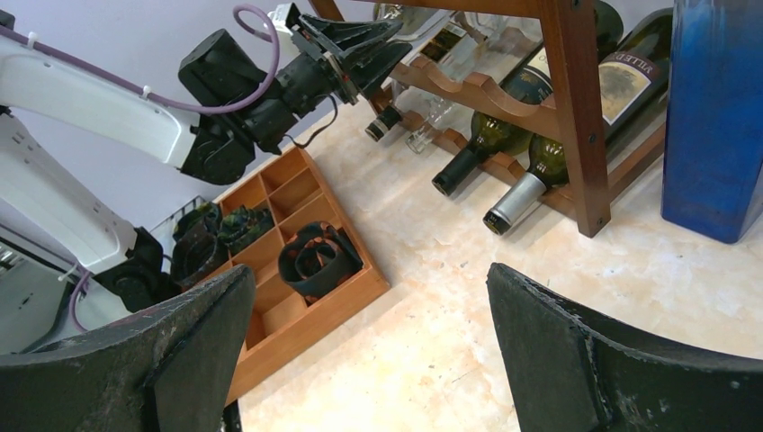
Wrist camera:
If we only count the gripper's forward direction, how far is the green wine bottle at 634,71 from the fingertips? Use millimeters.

276 mm.

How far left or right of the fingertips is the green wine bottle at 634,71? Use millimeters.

255 mm right.

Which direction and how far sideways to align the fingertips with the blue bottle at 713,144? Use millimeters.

236 mm right.

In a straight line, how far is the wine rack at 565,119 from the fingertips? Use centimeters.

21.9 cm.

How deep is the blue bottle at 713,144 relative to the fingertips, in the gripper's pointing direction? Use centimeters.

13.2 cm.

